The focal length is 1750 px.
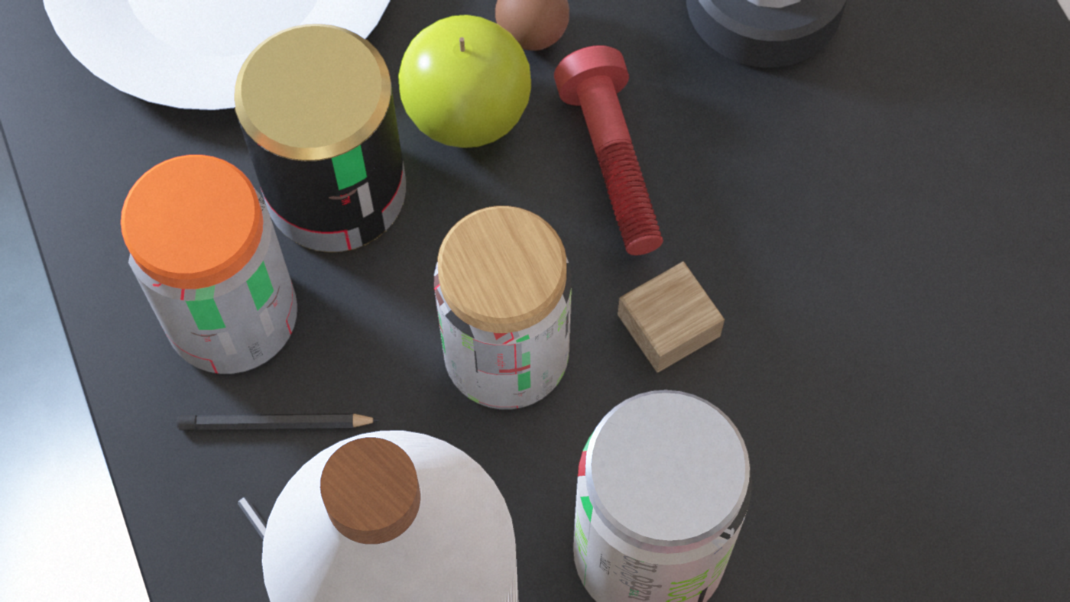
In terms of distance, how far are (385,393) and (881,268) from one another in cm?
26.3

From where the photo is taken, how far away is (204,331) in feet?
2.714

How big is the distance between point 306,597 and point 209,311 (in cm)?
25.3

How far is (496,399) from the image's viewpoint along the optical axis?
0.859 m

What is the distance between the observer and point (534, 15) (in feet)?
3.035

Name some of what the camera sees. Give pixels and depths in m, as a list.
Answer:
- pencil (271, 421): 0.867 m
- can (322, 135): 0.813 m

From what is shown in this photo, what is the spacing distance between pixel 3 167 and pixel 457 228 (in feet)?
4.358

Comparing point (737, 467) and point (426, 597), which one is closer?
point (426, 597)

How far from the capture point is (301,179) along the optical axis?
832mm

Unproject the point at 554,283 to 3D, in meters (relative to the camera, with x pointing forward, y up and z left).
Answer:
(0.780, 0.008, -0.009)

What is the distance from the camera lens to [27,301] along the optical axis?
192.1 cm

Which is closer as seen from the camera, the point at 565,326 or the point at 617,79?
the point at 565,326

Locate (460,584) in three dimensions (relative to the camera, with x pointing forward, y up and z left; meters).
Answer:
(0.581, -0.094, 0.025)

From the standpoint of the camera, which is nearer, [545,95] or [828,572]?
[828,572]

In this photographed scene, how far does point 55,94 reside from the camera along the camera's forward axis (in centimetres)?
94.8

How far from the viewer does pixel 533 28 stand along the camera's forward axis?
0.928 m

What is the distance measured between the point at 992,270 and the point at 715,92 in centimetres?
17.4

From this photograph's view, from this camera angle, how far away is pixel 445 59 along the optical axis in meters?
0.884
